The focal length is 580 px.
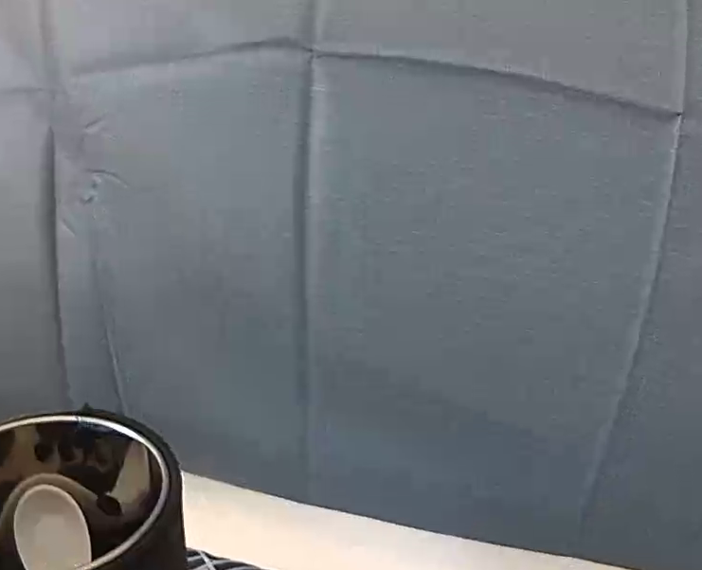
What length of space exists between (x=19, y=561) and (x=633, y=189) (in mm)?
352

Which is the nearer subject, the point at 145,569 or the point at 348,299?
the point at 145,569

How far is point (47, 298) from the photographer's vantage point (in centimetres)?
40.9

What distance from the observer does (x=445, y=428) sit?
0.357 metres

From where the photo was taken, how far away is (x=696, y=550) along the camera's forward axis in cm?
33.4

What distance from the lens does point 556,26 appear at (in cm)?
28.1

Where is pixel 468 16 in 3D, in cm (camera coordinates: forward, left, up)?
(29.1, -6.4, 15.0)

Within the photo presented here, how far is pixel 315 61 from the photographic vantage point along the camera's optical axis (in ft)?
1.035

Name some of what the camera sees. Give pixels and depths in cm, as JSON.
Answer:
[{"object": "white ceramic spoon", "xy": [51, 532], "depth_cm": 21.1}]

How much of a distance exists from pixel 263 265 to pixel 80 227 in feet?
0.475

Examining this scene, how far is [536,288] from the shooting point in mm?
319

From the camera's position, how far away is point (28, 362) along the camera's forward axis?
43.3 cm

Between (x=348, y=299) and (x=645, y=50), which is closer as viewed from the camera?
(x=645, y=50)

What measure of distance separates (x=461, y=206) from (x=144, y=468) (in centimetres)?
21.2

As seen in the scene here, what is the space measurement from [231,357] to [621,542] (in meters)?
0.302

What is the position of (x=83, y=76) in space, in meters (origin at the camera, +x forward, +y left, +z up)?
(0.351, 0.174, 0.152)

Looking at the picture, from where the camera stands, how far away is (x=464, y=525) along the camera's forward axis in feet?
1.233

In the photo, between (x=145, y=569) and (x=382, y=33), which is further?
(x=382, y=33)
